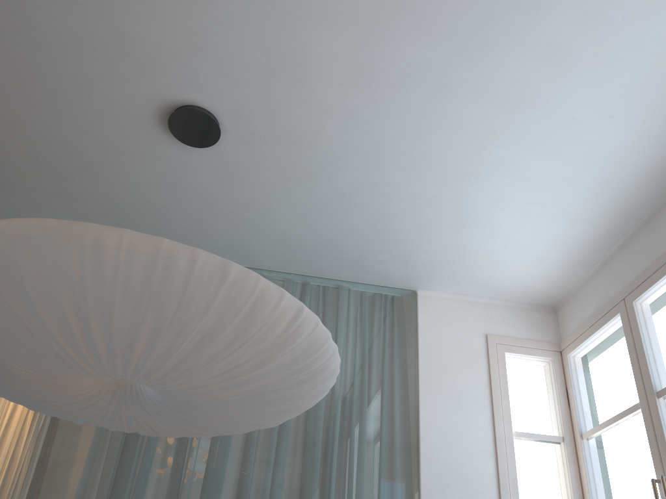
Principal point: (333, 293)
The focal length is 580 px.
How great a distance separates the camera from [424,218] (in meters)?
3.13

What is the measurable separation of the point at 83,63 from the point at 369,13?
1.21 meters

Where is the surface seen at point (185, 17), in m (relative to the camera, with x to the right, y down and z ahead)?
(-0.56, -1.05, 2.19)

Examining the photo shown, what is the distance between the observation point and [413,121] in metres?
2.56

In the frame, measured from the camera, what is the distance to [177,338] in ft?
5.21

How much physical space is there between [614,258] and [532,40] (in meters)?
1.56

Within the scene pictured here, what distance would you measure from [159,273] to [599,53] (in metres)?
1.86

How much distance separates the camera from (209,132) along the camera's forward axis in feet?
8.68

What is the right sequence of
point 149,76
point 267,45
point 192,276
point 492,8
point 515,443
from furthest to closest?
point 515,443, point 149,76, point 267,45, point 492,8, point 192,276

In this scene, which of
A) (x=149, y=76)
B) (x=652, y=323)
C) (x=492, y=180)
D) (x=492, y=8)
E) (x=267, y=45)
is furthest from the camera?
(x=652, y=323)

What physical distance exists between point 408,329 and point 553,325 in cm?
100

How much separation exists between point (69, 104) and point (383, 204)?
1.57m

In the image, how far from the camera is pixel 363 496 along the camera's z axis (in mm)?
3042

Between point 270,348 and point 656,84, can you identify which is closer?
point 270,348

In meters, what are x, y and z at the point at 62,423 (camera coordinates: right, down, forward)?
(-1.41, 0.68, 2.99)

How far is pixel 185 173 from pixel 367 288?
4.52ft

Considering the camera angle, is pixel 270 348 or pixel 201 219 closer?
pixel 270 348

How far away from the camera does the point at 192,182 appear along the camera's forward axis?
300cm

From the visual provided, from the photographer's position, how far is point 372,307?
3644mm

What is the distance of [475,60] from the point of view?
7.45ft

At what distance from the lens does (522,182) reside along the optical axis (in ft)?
9.31

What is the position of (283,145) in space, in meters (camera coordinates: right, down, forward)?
(-0.23, -0.70, 2.73)

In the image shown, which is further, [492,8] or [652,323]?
[652,323]
